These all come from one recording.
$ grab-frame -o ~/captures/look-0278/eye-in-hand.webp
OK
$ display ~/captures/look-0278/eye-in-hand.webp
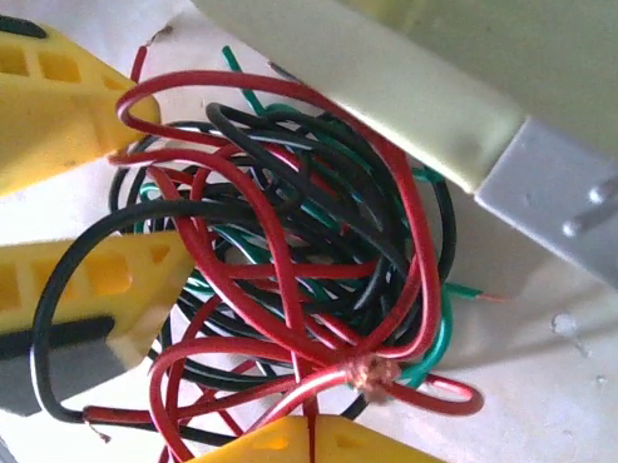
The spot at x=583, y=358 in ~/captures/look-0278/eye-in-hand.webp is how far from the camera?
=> 126 millimetres
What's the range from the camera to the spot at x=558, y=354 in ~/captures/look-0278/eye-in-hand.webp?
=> 129 millimetres
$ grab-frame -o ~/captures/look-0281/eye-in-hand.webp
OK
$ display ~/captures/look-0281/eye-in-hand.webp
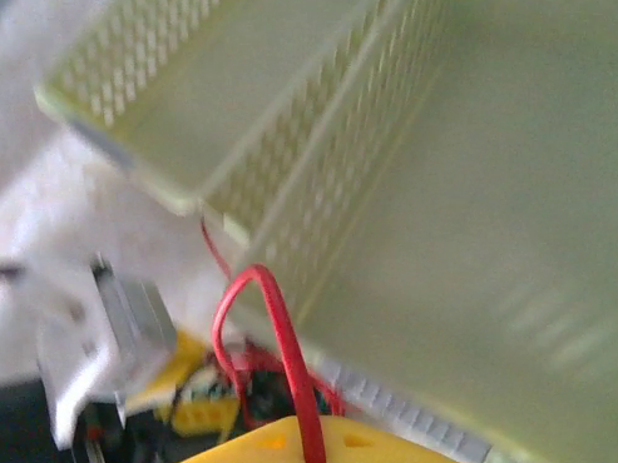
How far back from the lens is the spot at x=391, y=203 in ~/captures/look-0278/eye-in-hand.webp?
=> 131 millimetres
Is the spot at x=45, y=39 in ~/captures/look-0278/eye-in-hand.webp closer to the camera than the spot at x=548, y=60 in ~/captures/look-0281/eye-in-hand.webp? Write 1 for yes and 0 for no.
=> 1
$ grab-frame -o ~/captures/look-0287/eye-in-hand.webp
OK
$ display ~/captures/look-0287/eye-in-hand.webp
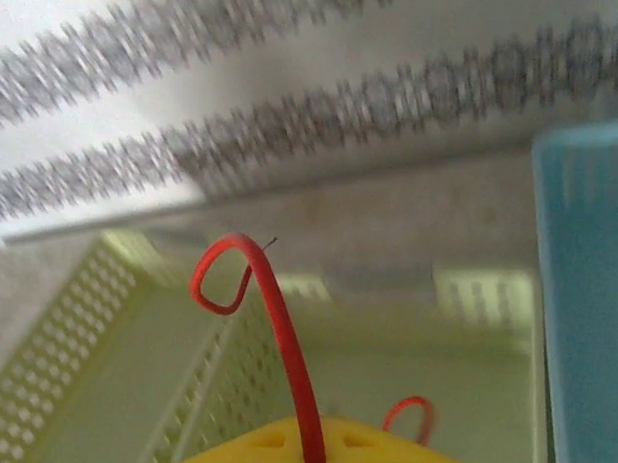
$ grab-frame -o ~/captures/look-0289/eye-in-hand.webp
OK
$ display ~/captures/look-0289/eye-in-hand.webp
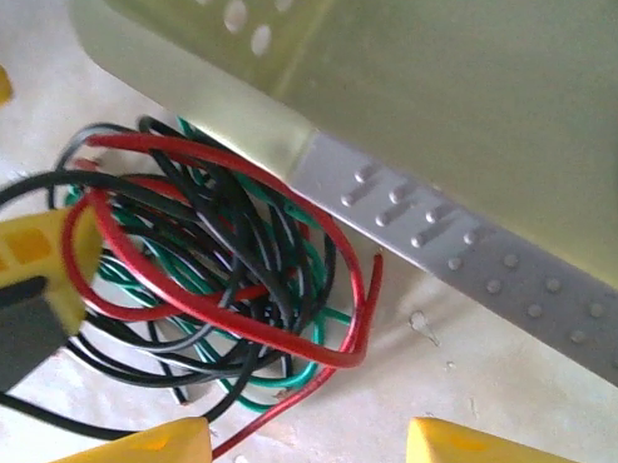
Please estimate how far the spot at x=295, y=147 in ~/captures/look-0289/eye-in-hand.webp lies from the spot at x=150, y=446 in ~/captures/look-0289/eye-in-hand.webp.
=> 54 millimetres
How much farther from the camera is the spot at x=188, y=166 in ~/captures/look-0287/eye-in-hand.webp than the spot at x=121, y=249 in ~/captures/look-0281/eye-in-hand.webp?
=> 199 millimetres
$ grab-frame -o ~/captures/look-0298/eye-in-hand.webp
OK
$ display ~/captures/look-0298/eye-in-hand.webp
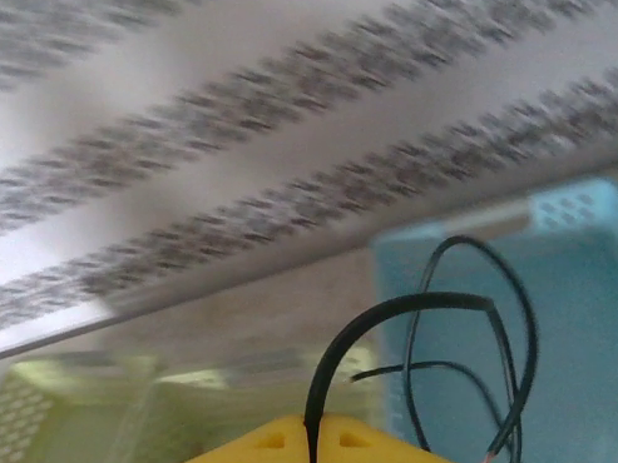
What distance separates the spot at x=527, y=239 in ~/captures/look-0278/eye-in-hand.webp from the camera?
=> 132 millimetres
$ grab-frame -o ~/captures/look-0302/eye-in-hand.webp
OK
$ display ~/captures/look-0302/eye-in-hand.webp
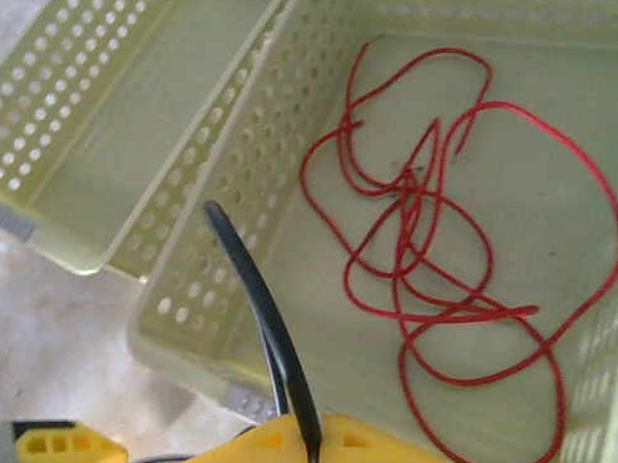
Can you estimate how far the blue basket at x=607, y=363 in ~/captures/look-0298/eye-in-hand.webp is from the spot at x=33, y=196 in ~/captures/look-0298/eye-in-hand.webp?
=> 583 millimetres
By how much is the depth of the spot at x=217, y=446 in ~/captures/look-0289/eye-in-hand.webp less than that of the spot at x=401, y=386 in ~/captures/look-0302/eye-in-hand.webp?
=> 88 millimetres
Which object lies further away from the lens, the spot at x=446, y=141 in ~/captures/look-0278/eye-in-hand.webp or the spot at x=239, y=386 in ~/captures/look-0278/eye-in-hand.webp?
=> the spot at x=239, y=386 in ~/captures/look-0278/eye-in-hand.webp
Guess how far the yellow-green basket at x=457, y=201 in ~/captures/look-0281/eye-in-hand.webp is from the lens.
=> 322 millimetres
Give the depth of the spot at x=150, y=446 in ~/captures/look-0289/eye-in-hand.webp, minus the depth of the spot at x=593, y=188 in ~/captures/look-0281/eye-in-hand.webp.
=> -222 millimetres
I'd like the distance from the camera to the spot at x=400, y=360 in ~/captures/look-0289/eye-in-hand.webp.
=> 156 millimetres
